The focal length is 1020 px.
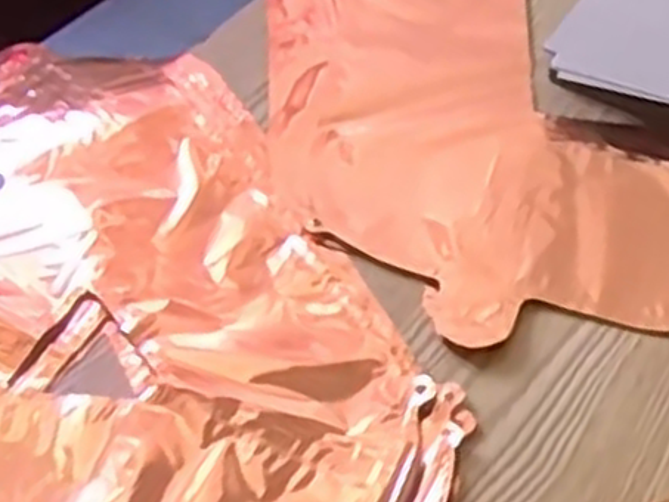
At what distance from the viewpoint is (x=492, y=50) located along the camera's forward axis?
0.657 metres

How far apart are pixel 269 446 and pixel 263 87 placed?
259 millimetres

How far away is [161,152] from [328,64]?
0.131 meters

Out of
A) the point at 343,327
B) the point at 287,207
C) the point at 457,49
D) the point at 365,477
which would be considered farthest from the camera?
the point at 457,49

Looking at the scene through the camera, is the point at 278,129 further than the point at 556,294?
Yes

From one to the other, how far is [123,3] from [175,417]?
0.383 meters

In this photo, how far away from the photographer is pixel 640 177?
0.574 meters

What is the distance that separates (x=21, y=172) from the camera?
60.1cm

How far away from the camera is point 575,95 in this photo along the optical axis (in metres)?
0.618

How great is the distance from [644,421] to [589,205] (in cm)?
13.1

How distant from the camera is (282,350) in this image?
1.679 ft

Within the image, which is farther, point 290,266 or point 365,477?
point 290,266

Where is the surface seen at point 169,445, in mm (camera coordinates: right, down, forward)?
(-76, 89, 479)

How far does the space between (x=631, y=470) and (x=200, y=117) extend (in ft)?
1.052

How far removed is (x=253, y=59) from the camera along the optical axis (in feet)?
2.184

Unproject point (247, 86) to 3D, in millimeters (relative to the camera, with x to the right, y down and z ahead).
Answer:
(-56, -106, 648)

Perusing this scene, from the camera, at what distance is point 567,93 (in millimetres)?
619

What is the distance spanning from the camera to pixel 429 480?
463 mm

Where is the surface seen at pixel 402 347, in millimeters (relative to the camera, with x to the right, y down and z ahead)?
(34, 47, 509)

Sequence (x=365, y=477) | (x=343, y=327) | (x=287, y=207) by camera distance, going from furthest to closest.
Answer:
(x=287, y=207) → (x=343, y=327) → (x=365, y=477)

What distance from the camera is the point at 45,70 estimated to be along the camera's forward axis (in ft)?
2.232

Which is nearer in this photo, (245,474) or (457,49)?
(245,474)

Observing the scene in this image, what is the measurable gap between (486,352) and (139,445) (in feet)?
0.565
